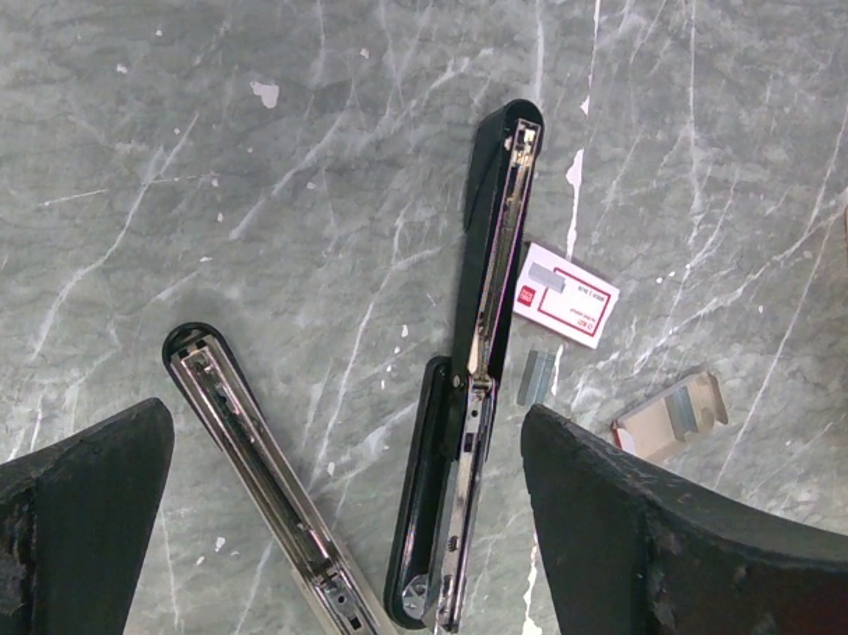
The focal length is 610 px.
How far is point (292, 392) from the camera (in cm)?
30.8
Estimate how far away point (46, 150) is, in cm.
25.6
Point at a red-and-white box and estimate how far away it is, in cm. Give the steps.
Position in the image: (565, 299)
Opposite edges: (548, 327), (576, 267)
Apparent size = sqrt((576 - 548)^2 + (327 - 267)^2) = 66 px
Real size ≈ 3.7 cm
Distance = focal length * real size / apparent size = 610 * 3.7 / 66 = 34.2 cm
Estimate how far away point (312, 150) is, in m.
0.293
